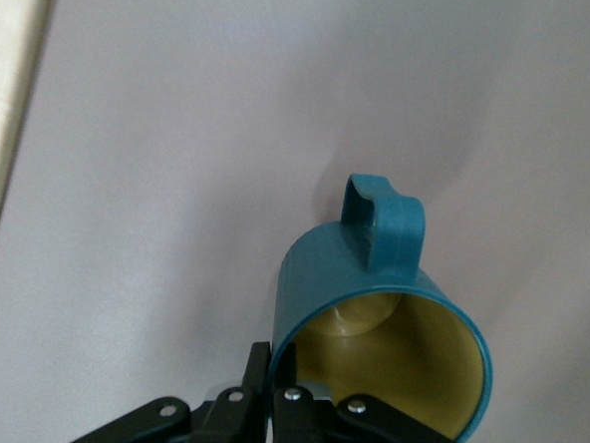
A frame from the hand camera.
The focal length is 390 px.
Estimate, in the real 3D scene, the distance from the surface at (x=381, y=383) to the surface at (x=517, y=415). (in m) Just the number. 0.243
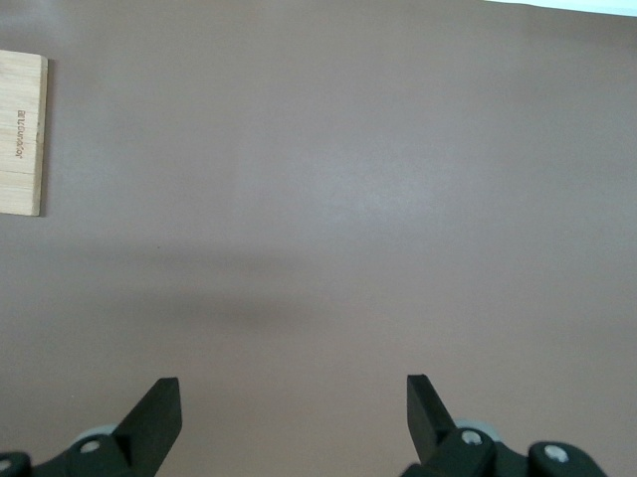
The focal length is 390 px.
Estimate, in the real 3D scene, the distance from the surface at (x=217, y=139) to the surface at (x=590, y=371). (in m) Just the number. 0.710
